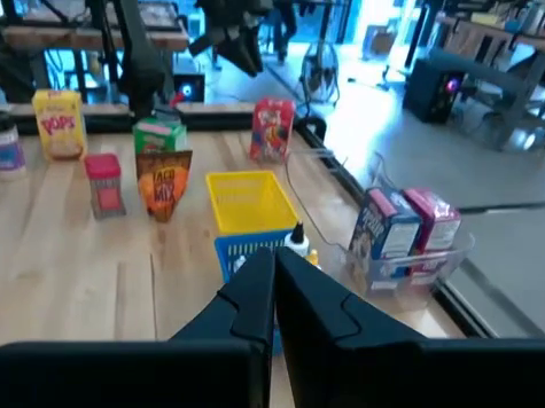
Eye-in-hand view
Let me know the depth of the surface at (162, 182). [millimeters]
About 539 mm.
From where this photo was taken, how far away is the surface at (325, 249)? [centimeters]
About 56.9 cm.
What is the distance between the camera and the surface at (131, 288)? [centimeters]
About 45.3 cm.
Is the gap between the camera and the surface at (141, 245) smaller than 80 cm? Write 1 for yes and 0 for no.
1
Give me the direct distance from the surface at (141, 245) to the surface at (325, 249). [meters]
About 0.268 m.
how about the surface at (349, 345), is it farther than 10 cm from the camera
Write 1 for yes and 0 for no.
0
